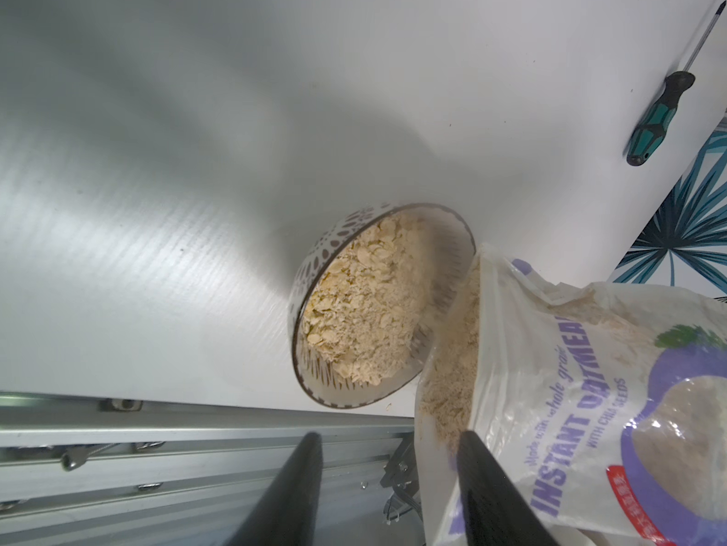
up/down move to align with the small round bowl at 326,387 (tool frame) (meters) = down: 0.037
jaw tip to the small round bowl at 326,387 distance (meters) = 0.074
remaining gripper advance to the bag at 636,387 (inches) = 1.4
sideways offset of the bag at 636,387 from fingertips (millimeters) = right: 109
